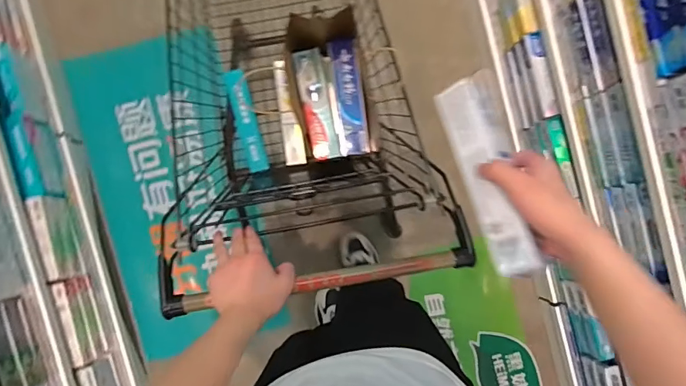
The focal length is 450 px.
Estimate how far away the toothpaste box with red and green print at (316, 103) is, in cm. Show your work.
Edge pixels: (306, 49), (328, 158)
Real size ≈ 23.8 cm
Size in the image = √((328 − 306)² + (158 − 49)²) = 111 px
Depth = focal length × real size ÷ size in the image = 450 × 23.8 ÷ 111 = 96.5 cm
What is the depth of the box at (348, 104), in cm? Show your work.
Edge pixels: (341, 39), (356, 154)
Real size ≈ 24.3 cm
Size in the image = √((356 − 341)² + (154 − 39)²) = 116 px
Depth = focal length × real size ÷ size in the image = 450 × 24.3 ÷ 116 = 94.3 cm
